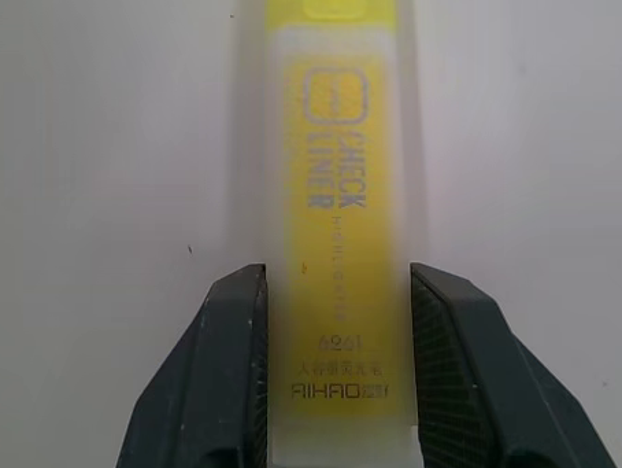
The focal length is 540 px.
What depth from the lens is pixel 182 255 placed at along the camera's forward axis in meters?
0.107

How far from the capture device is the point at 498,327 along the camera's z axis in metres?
0.072

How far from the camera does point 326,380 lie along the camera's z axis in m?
0.085

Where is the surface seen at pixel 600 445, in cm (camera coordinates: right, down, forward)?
(3.2, 2.3, 6.2)

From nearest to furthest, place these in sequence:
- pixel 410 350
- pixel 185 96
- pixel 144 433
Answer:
pixel 144 433 < pixel 410 350 < pixel 185 96

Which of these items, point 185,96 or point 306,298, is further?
point 185,96

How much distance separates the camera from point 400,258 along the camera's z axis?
88 millimetres

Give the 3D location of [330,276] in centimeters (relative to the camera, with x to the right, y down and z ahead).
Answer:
(0.3, 0.7, 8.7)

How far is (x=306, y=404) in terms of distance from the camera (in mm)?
85

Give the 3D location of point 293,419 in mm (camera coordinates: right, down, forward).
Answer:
(-3, 29, 84)

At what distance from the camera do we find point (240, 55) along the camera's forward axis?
0.387 ft

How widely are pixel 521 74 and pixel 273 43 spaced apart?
0.191 ft

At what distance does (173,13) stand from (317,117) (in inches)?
2.01

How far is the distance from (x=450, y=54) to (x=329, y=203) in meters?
0.054

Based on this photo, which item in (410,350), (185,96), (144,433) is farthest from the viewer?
(185,96)

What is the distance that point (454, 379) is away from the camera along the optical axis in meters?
0.069

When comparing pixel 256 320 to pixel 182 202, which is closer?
pixel 256 320

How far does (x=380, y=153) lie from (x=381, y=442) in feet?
0.151

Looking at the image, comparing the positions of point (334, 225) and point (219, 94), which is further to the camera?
point (219, 94)

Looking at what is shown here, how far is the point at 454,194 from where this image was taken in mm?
113

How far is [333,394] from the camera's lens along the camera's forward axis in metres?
0.085

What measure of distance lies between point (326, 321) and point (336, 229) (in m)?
0.015
